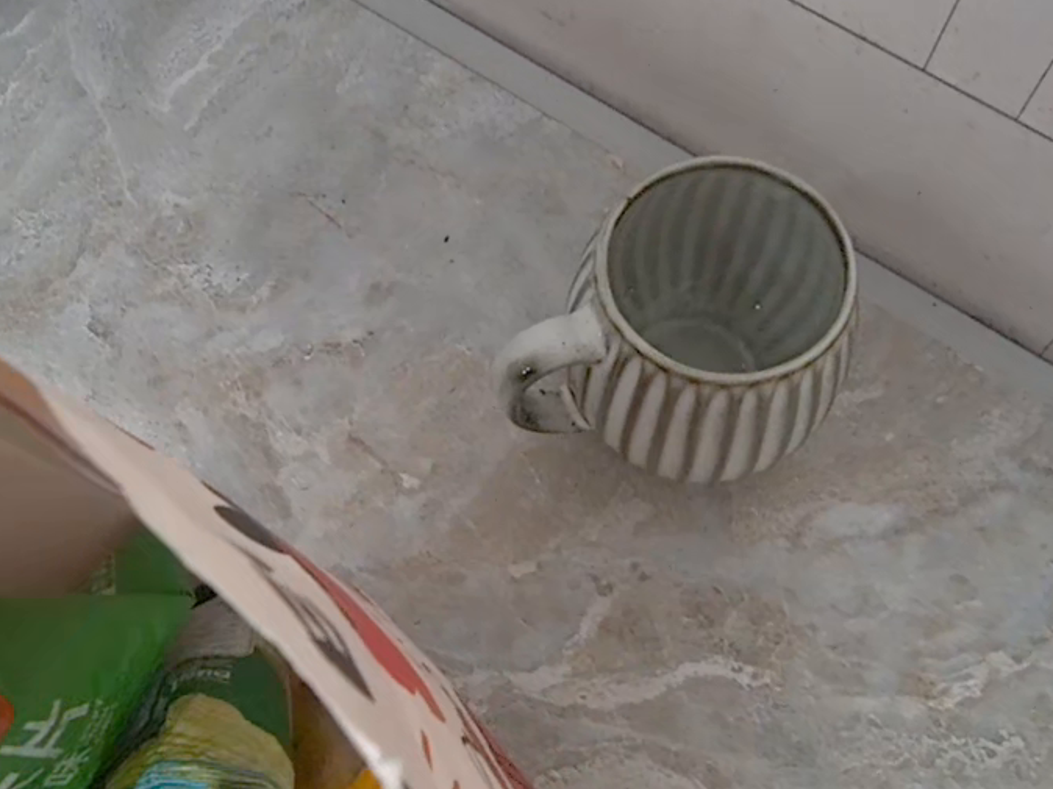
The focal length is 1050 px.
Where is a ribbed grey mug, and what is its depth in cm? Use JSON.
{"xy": [746, 233], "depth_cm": 38.2}
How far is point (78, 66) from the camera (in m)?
0.468
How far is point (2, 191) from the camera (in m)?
0.445
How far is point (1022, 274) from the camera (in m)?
0.430
